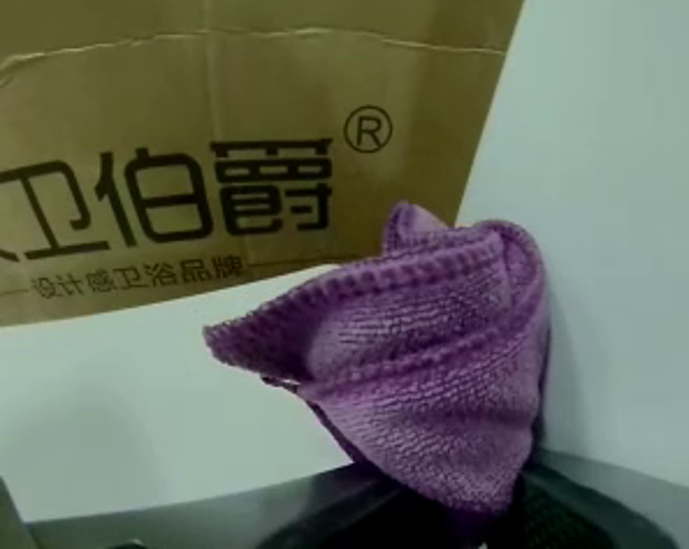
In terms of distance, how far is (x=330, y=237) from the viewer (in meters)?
0.29

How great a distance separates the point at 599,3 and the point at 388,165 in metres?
0.20

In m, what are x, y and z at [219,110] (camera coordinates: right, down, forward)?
(-0.081, -0.098, 0.214)

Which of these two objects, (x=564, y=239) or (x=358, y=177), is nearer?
(x=564, y=239)

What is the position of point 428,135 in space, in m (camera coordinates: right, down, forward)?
(0.055, -0.099, 0.235)

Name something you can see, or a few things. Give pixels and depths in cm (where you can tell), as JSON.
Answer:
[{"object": "printed cardboard box", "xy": [205, 12], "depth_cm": 17.2}, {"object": "purple cloth", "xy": [414, 348]}]

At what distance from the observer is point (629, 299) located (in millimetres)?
56

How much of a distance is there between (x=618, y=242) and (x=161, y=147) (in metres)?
0.26

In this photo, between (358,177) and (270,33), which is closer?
(270,33)

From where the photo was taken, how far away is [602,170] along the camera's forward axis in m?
0.06

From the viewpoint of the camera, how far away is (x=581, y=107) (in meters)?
0.07

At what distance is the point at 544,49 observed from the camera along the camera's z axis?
0.08 m

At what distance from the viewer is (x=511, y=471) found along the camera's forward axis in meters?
0.08

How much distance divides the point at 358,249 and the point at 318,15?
176mm

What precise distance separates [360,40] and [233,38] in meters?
0.07

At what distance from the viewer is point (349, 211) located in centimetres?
27.5

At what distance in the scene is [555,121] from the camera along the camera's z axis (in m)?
0.08

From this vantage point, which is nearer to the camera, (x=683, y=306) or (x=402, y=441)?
(x=683, y=306)
